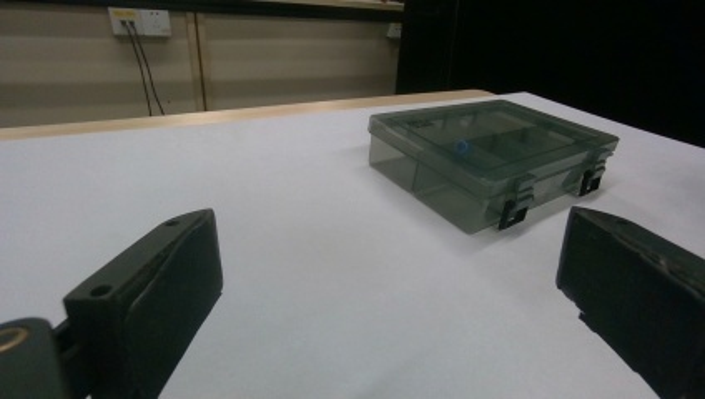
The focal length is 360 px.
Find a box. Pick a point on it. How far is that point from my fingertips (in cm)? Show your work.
Where the fingertips would meet: pixel (383, 223), depth ≈ 11.4 cm
Box: pixel (488, 157), depth ≈ 27.8 cm
Forward = object depth − fingertip depth = 27.8 − 11.4 = 16.4 cm
Right of the fingertips ≈ 9.5 cm
Down from the fingertips ≈ -4.1 cm
Distance = √(forward² + right² + down²) = √(16.4² + 9.5² + (-4.1)²) = 19.4 cm
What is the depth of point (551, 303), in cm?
21.0
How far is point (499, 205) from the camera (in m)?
0.26
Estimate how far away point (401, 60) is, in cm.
147.3
